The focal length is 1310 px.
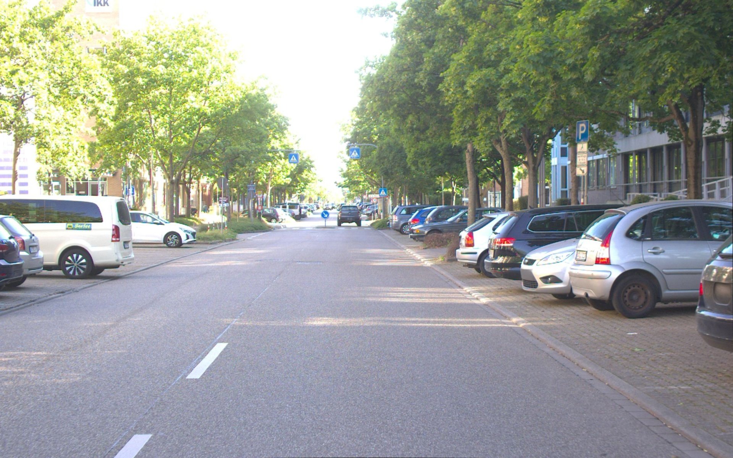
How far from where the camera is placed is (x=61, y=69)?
5146 cm

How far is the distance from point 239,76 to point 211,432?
1930 inches

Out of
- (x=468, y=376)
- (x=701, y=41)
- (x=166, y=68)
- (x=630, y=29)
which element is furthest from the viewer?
(x=166, y=68)

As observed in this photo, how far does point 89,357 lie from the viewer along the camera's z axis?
13497 mm

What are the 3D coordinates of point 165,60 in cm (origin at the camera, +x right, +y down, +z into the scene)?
(-878, -721, 5769)

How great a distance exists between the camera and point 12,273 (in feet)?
72.4

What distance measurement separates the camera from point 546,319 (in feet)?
56.8

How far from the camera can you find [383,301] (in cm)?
2046

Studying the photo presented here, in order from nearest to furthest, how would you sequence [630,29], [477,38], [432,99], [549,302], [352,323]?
[352,323] < [549,302] < [630,29] < [477,38] < [432,99]

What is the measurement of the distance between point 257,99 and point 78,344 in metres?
42.5

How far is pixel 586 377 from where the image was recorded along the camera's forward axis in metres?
11.7

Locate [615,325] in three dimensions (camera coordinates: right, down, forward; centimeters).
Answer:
(315, 126, 1637)

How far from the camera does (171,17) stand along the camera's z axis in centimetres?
5926

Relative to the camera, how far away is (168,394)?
10600 millimetres

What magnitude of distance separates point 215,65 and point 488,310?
39871 millimetres

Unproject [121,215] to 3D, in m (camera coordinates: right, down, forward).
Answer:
(-5.42, -0.20, 29.30)

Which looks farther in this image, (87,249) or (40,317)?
(87,249)

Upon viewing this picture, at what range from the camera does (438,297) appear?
71.9ft

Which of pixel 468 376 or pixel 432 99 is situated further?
pixel 432 99

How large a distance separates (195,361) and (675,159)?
66.3 meters

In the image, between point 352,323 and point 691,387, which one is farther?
point 352,323

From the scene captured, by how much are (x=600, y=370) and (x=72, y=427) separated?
5.30 metres

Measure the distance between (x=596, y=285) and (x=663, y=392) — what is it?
6751mm
